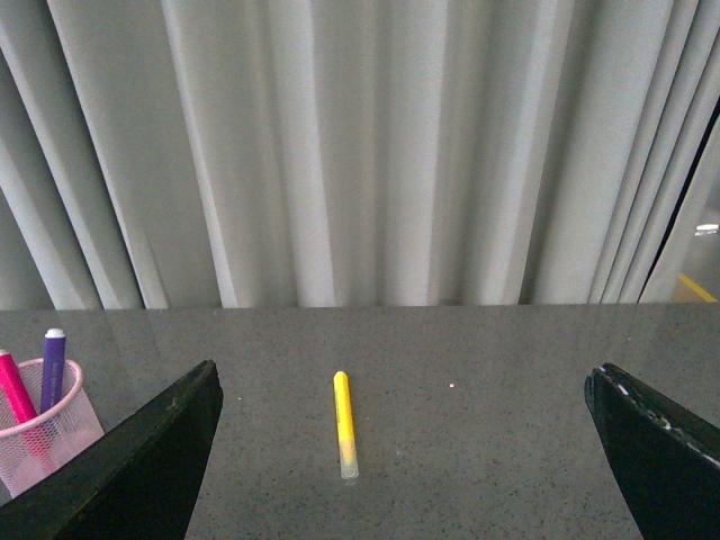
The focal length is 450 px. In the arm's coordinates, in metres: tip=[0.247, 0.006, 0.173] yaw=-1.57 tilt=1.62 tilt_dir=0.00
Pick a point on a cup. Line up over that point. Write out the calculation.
Cup: at (44, 433)
Where the gripper would land: below the picture
Offset right in the picture ≈ -0.266 m
Offset up in the picture ≈ 0.179 m
Picture right, in the arm's axes = (cos(yaw), sin(yaw)) = (cos(-1.57), sin(-1.57)) = (0.001, -1.000)
Picture up, in the arm's axes = (-sin(yaw), cos(yaw)) = (1.000, 0.001)
Move = offset right × picture right + offset up × picture up = -0.266 × (0.001, -1.000) + 0.179 × (1.000, 0.001) = (0.179, 0.266) m
Target = tip + move = (0.247, 0.006) + (0.179, 0.266) = (0.426, 0.272) m
Distance to move = √(0.179² + 0.266²) = 0.321 m
Lined up before the move (within 0.02 m)? 0.321 ≥ 0.02, so no
